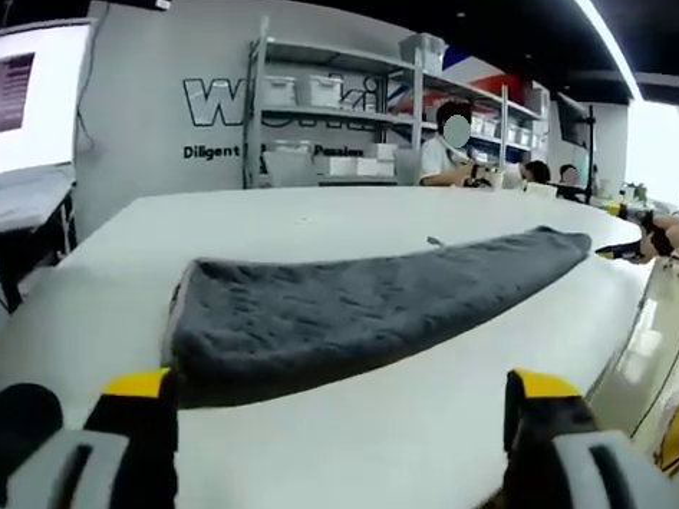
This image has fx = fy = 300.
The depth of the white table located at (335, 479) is 0.129 m.
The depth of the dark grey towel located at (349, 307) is 0.275 m.
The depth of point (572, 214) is 1.000 m.
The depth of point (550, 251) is 0.442 m.
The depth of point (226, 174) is 2.516 m.
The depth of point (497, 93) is 3.635 m.
